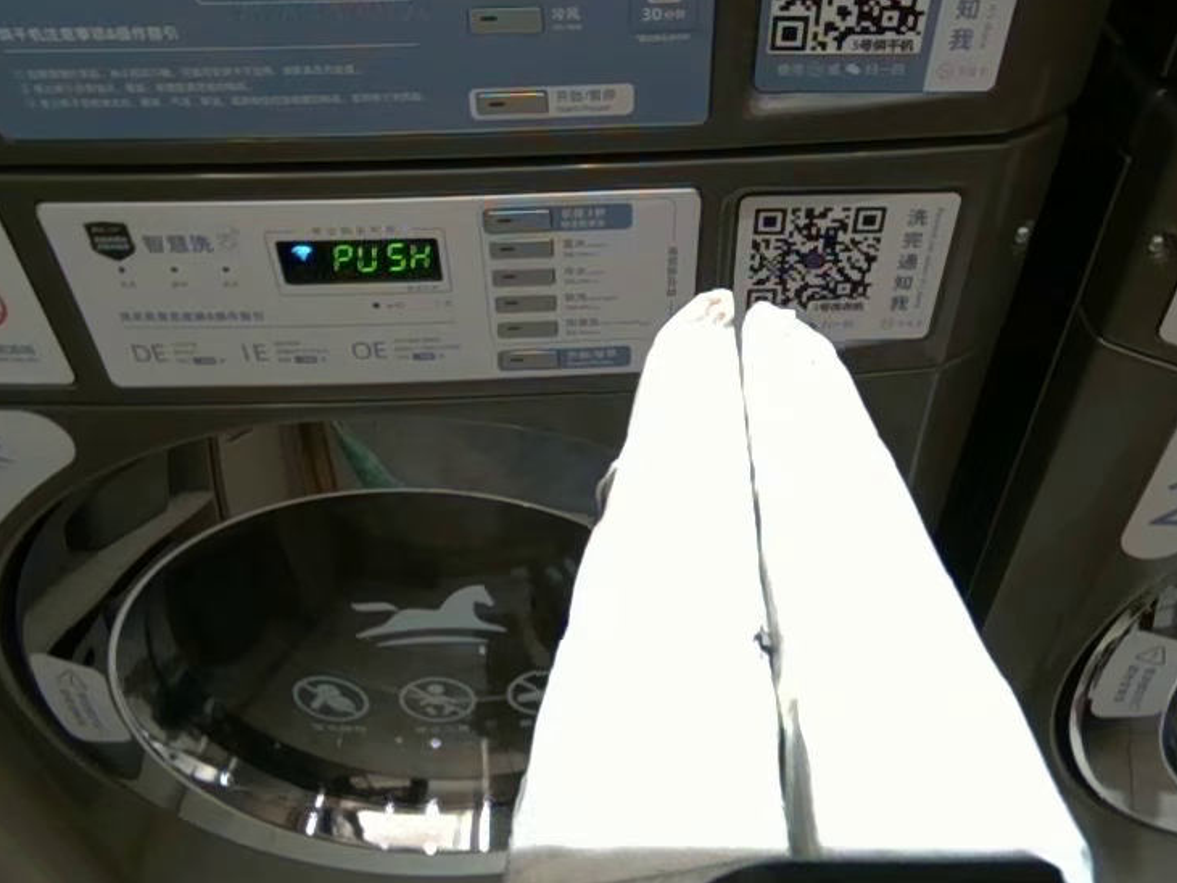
How wide should I open the fingers to get around the QR label at (841, 263)?
Just about 10.2 cm.
Depth to the QR label at (841, 263), please.
It's about 50.5 cm away.
